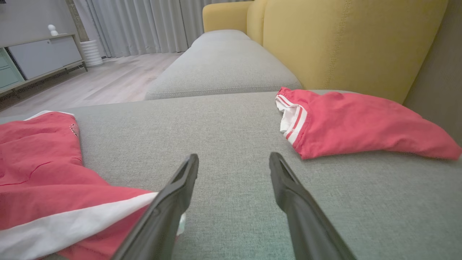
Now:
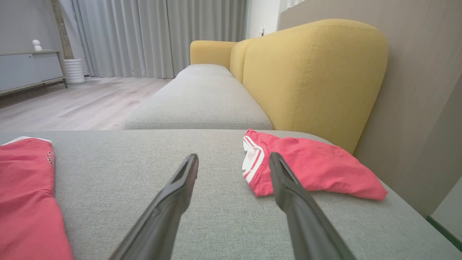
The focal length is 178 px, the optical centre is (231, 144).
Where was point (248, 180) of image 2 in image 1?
[291, 141]
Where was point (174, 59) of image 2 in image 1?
[187, 31]
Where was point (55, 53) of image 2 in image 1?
[70, 36]
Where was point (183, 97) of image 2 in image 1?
[201, 63]
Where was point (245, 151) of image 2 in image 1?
[281, 112]
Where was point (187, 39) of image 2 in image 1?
[199, 5]
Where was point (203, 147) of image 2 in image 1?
[231, 110]
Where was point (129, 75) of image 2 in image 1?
[144, 52]
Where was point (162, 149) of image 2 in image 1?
[187, 115]
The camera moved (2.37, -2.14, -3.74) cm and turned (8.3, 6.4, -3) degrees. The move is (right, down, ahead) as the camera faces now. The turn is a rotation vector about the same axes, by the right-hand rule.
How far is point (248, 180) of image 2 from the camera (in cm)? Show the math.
In image 1: (291, 141)
Lens distortion: small
Corrected for the turn = (291, 141) rotated by (-8.3, -6.4, 3) degrees = (269, 169)
Disparity in x = 269 - 248 = 21 px
Pixels from centre = 269 - 231 = 38 px
Depth = (focal length * move right - pixels from centre * move ahead) / disparity = (178 * 2.37 - 38 * (-3.74)) / 21 = (421.86 - (-142.12)) / 21 = 563.98 / 21 = 26.9 cm
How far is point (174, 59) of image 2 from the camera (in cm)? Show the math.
In image 1: (187, 31)
Lens distortion: small
Corrected for the turn = (187, 31) rotated by (-8.3, -6.4, 3) degrees = (175, 59)
Disparity in x = 175 - 174 = 1 px, too small to triangulate
Depth by eye ≈ 341.2 cm
